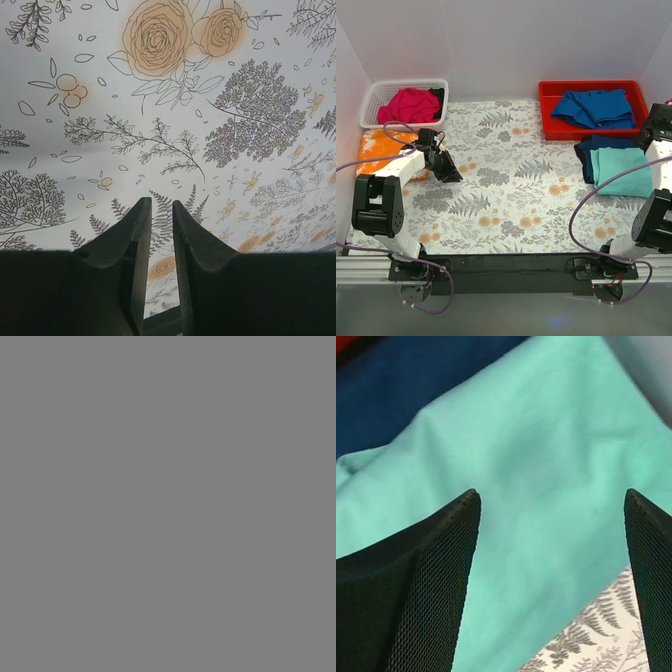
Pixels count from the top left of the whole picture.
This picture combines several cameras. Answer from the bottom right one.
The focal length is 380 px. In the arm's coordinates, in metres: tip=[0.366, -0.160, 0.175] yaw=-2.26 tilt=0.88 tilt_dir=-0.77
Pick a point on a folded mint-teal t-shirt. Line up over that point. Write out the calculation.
Folded mint-teal t-shirt: at (535, 455)
Where the gripper would land: (537, 479)
Gap right in the image ~ -0.001 m
Gap up in the image ~ 0.016 m
Image right, in the arm's axes = (cos(yaw), sin(yaw)) = (cos(-2.26), sin(-2.26)) = (-0.636, -0.772)
Image up, in the arm's axes = (-sin(yaw), cos(yaw)) = (0.772, -0.636)
Move = gap right * image right + gap up * image up = -0.001 * (-0.636, -0.772) + 0.016 * (0.772, -0.636) = (0.013, -0.009) m
New position = tip + move = (0.366, -0.160) + (0.013, -0.009) = (0.379, -0.169) m
Distance to move = sqrt(0.013**2 + (-0.009)**2) = 0.016 m
Already lined up (within 0.02 m)? 0.016 < 0.02, so yes
